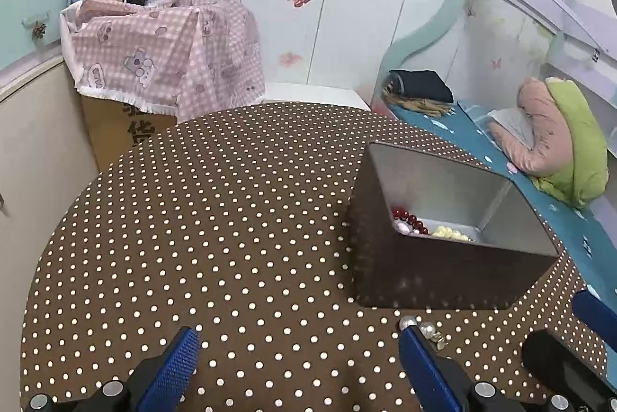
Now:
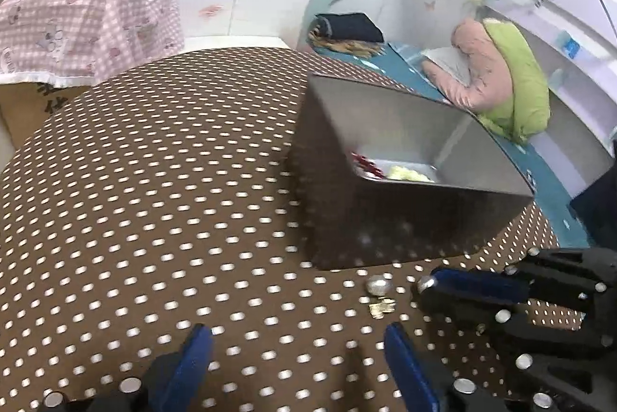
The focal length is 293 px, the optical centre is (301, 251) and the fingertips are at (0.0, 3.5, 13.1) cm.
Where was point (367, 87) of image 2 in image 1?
[418, 155]
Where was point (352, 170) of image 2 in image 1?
[392, 226]
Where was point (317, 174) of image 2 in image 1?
[368, 227]
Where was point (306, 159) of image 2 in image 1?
[360, 213]
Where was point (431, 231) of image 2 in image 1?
[463, 284]
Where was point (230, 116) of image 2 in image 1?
[302, 169]
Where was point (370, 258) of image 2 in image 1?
[406, 302]
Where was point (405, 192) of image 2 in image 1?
[439, 248]
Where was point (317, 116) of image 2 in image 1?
[372, 178]
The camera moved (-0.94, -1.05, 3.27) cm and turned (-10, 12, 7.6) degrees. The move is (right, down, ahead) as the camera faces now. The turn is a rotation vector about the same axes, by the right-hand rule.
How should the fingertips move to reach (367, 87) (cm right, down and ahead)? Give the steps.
Match in image 1: (418, 155)
Lens distortion: too large to triangulate
Depth ≈ 16.3 cm
Right of the camera ≈ 4.2 cm
Down from the camera ≈ -10.5 cm
Offset = (right, down, depth) - fingertips = (4.2, -10.5, 16.3) - (0.0, 3.5, 13.1) = (4.2, -14.0, 3.2) cm
Would the fingertips close on that exact spot? no
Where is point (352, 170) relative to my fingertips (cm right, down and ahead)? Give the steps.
Match in image 1: (392, 226)
Lens distortion: small
Corrected for the turn = (392, 226) rotated by (10, -12, -7.6) degrees = (322, 167)
Shift in x = 322 - 352 = -30 px
Pixels from centre = 322 - 301 = 21 px
Depth = (focal length · move right - pixels from centre · move ahead) / shift = (293 · (-0.94) - 21 · 3.27) / (-30) = (-275.42 - 68.67) / (-30) = -344.09 / (-30) = 11.5 cm
Right of the camera ≈ 2.1 cm
Down from the camera ≈ -3.3 cm
Offset = (right, down, depth) - fingertips = (2.1, -3.3, 11.5) - (0.0, 3.5, 13.1) = (2.1, -6.8, -1.6) cm
Would the fingertips close on that exact spot? no
